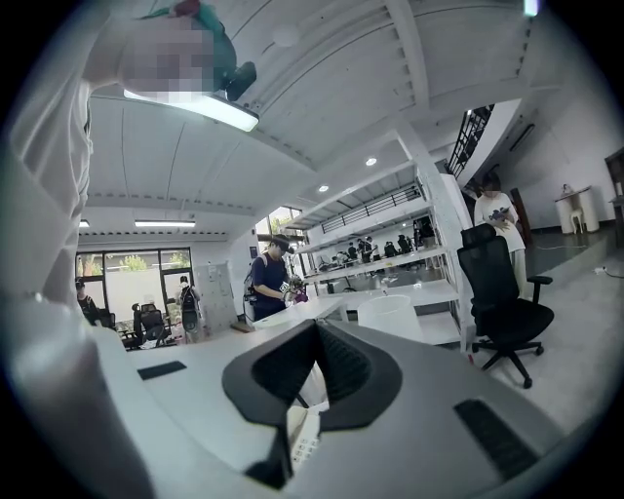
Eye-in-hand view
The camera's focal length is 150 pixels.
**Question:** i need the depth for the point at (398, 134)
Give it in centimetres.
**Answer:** 151.0

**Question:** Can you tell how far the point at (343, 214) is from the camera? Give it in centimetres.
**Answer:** 230.8

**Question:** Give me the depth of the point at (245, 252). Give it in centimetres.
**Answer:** 493.0

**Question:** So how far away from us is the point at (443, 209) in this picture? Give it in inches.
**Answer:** 49.8

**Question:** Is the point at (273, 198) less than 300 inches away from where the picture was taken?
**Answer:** yes

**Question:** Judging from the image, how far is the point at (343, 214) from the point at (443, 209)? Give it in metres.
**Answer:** 1.393

